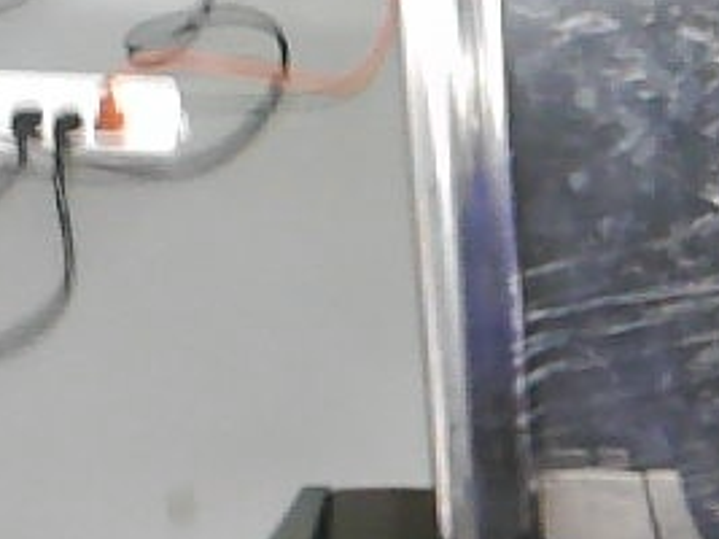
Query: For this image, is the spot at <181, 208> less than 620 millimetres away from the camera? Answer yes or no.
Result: No.
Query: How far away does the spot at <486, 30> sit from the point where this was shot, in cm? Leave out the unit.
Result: 19.1
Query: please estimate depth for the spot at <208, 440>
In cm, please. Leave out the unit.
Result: 135.7
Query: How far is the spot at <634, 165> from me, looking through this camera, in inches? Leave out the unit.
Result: 7.5
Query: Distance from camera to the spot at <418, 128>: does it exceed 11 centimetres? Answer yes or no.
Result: Yes.
